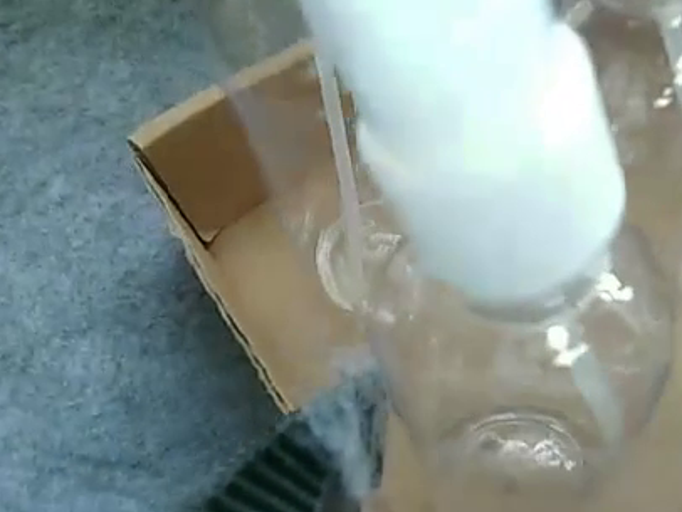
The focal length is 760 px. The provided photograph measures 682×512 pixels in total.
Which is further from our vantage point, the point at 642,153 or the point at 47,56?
the point at 47,56

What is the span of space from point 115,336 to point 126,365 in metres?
0.01

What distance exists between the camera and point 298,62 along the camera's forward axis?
0.15 metres

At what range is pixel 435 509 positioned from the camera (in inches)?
6.82

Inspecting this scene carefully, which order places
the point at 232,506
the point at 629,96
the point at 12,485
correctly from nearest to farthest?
the point at 232,506 → the point at 629,96 → the point at 12,485

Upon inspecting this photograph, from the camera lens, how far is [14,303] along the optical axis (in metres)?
0.23

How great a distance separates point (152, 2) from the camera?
292mm

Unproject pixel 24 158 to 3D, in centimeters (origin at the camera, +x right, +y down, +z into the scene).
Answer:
(-10.4, -3.2, 26.3)

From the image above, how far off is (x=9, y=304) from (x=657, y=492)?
0.611ft

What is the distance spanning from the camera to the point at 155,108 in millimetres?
264

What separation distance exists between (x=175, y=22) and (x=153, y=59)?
18mm

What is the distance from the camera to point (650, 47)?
118 mm

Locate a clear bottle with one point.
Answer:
[519,449]

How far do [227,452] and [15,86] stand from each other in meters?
0.16

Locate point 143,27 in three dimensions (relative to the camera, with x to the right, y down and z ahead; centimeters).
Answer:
(-7.1, -8.3, 28.6)

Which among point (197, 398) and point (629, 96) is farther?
point (197, 398)

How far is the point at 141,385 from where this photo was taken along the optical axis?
0.21 metres

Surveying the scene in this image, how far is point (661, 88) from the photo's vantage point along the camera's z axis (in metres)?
0.12
